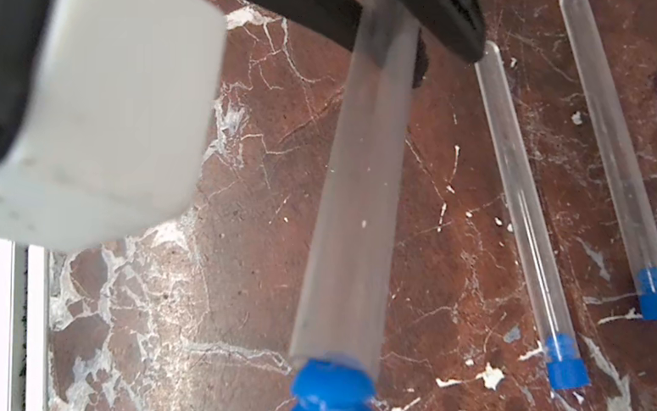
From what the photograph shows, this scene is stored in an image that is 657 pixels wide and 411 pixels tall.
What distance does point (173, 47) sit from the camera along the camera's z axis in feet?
0.211

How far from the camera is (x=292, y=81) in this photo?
31.6 centimetres

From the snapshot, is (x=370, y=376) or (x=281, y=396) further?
(x=281, y=396)

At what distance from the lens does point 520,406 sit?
27.7 centimetres

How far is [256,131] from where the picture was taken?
31.4cm

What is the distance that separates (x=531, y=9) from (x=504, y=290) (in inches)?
5.59

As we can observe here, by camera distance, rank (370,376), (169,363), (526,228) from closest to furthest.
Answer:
1. (370,376)
2. (526,228)
3. (169,363)

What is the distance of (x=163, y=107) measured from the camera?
2.47 inches

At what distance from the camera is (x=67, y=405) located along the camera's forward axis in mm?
303

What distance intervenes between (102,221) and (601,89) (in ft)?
0.923

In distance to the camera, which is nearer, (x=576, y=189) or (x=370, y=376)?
(x=370, y=376)

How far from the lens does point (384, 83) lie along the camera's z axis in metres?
0.127

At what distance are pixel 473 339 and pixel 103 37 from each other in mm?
255

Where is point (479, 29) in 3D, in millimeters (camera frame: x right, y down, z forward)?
(40, -44, 149)

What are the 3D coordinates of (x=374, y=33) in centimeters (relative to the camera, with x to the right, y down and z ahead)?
(1.1, -3.8, 13.2)

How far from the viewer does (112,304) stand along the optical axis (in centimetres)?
30.8

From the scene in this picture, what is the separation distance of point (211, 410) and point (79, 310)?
8.6 cm

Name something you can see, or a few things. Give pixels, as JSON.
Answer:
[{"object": "test tube", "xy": [352, 191]}]
